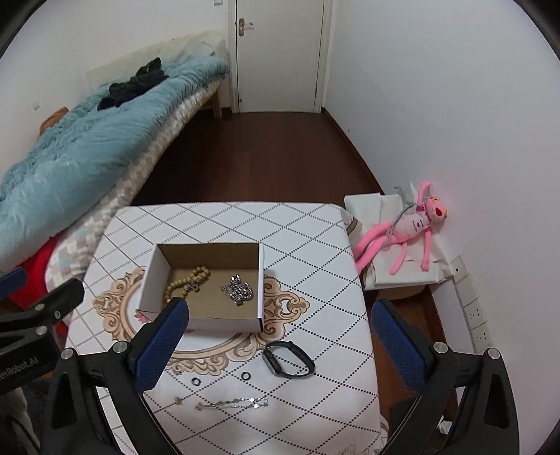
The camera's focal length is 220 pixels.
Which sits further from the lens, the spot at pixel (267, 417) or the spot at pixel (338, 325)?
spot at pixel (338, 325)
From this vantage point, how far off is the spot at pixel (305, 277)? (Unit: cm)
36.9
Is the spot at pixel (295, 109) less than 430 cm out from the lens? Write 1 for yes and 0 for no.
1
